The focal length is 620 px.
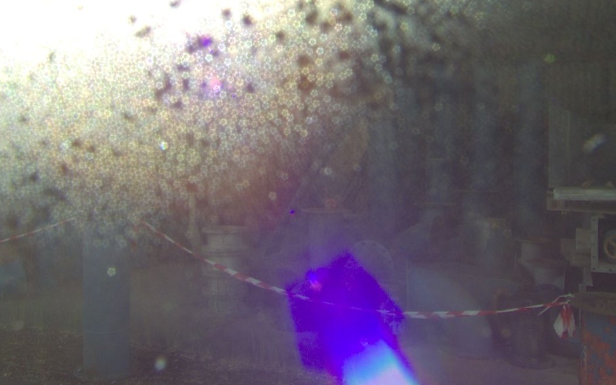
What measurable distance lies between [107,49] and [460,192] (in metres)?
13.9

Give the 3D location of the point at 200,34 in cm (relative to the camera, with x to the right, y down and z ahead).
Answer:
(-289, -405, 1622)

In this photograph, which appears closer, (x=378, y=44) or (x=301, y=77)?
(x=378, y=44)

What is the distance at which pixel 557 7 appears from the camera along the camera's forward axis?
44.1 feet

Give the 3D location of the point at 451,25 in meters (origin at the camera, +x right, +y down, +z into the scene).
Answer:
(3.38, -3.81, 14.93)

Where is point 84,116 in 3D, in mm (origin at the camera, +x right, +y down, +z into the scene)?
(-5734, -1852, 15526)

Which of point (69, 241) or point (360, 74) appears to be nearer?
point (69, 241)

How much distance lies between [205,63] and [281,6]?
21.0 feet

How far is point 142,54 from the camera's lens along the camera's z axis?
18.2 m

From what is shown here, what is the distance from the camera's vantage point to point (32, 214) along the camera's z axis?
7.16 meters

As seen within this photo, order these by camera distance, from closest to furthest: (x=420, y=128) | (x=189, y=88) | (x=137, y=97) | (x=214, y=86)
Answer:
(x=420, y=128) → (x=189, y=88) → (x=214, y=86) → (x=137, y=97)

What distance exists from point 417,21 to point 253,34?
425 centimetres

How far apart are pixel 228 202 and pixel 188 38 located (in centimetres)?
690

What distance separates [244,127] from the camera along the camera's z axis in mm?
20437

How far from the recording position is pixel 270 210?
37.6ft

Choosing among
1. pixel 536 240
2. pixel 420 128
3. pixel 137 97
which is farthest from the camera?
pixel 137 97

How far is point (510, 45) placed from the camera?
16.3m

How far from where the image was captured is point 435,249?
21.4ft

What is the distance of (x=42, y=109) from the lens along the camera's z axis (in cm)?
1418

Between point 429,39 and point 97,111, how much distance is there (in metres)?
8.56

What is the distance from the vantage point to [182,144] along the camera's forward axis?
19252mm

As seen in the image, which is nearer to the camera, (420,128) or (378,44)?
(420,128)

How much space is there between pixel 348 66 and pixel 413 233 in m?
13.2
